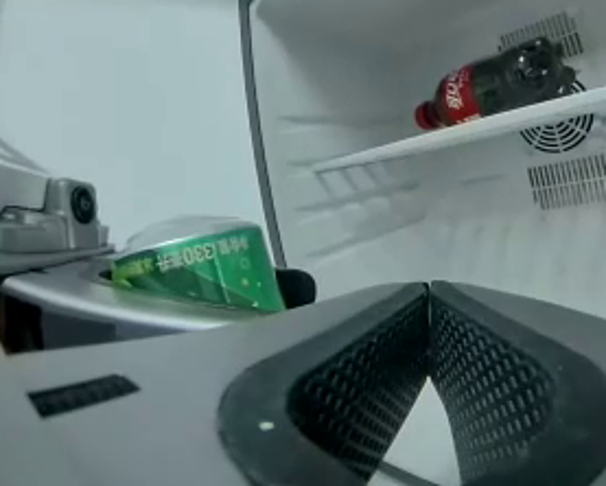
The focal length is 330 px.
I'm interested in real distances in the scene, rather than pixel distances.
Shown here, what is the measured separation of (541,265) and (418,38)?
1.006ft

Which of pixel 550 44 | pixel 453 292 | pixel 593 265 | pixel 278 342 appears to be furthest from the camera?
pixel 593 265

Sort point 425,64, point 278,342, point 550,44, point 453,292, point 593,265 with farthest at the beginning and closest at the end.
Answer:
1. point 425,64
2. point 593,265
3. point 550,44
4. point 453,292
5. point 278,342

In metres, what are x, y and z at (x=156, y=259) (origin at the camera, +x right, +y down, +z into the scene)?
(-0.050, 0.007, 0.121)

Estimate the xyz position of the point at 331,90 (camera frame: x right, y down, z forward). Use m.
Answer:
(0.022, -0.148, 0.309)

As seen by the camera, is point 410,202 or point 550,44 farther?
point 410,202

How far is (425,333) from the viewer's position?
0.355 ft

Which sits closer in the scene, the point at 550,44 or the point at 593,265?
the point at 550,44

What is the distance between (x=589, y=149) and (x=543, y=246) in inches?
4.66

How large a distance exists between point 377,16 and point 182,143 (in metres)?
0.680

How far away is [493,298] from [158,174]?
0.853 meters

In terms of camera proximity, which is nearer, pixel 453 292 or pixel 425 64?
pixel 453 292

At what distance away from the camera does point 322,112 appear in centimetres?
30.6

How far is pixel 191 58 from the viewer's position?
824 millimetres

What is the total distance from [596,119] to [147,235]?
0.340 meters

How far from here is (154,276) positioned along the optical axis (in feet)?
0.399

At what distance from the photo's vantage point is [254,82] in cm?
27.6

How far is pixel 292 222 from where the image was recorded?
299 mm

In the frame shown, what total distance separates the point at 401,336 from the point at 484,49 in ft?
1.080

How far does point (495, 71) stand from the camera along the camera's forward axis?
0.189 m

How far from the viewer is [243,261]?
0.133m

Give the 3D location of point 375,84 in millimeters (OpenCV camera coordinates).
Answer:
(74, -176, 339)

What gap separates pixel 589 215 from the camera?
0.246m
